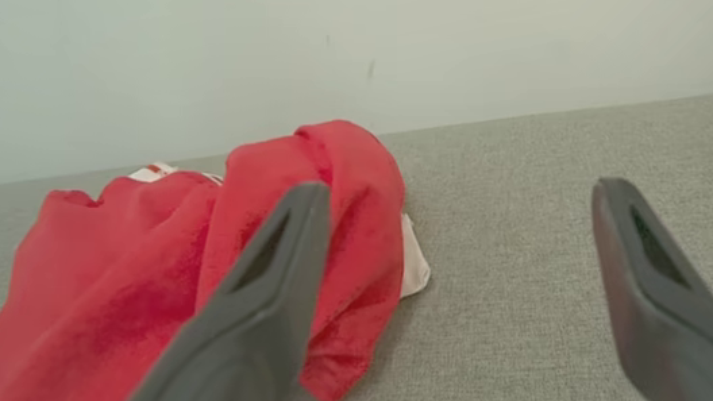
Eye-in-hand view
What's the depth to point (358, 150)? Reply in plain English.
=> Along the camera's viewing axis, point (358, 150) is 296 mm out.
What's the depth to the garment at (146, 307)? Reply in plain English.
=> Along the camera's viewing axis, the garment at (146, 307) is 225 mm out.
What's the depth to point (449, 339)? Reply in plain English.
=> Along the camera's viewing axis, point (449, 339) is 269 mm out.
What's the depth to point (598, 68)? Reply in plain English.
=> Along the camera's viewing axis, point (598, 68) is 579 mm out.
